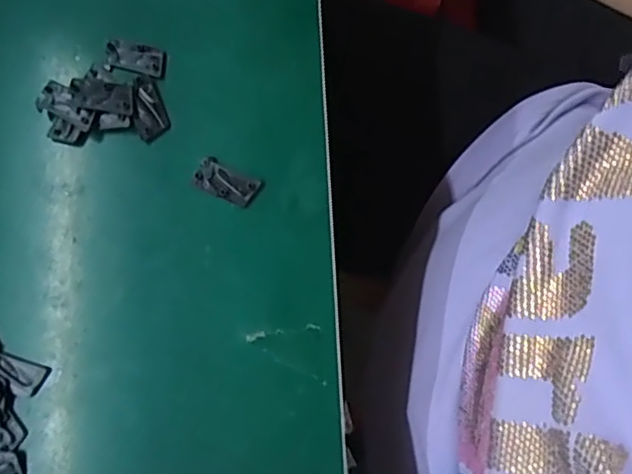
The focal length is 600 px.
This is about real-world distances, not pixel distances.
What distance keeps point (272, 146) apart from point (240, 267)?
2.62 inches

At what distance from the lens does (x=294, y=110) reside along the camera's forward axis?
0.324 m

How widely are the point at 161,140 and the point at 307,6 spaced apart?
0.108m

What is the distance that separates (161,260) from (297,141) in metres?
0.094

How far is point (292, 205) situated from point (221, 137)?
53 millimetres

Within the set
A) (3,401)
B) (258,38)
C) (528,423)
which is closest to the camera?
(528,423)

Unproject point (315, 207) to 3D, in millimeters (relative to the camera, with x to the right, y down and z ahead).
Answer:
(0, -15, 317)

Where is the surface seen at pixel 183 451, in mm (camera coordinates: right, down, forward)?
(-66, 107, 300)

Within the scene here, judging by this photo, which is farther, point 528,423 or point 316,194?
point 316,194

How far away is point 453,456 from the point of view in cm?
31.0

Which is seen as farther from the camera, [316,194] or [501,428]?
[316,194]

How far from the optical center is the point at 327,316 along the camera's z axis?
1.004ft

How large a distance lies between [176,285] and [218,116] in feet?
0.310

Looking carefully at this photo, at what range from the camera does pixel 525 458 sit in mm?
213

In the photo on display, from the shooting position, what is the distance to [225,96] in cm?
33.1

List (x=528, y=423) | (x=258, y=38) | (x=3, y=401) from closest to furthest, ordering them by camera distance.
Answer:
(x=528, y=423) → (x=3, y=401) → (x=258, y=38)

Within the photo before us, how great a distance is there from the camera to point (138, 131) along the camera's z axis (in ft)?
1.060

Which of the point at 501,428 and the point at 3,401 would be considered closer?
the point at 501,428

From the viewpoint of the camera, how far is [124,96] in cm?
32.2

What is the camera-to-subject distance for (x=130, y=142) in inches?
12.74

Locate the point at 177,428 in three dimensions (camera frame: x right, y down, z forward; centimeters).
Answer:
(-6.9, 9.6, 30.2)

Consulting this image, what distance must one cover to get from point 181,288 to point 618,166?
0.675 ft

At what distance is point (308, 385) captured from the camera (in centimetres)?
29.8
